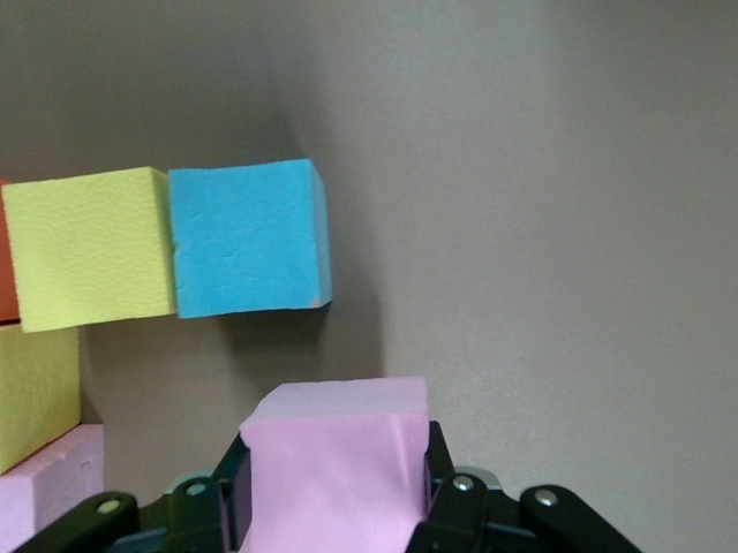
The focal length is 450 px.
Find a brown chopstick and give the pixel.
Brown chopstick not visible
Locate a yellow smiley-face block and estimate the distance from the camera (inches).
Yellow smiley-face block not found
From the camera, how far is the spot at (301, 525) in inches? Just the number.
5.2
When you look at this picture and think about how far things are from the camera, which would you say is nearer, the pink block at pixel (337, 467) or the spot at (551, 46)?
pink block at pixel (337, 467)
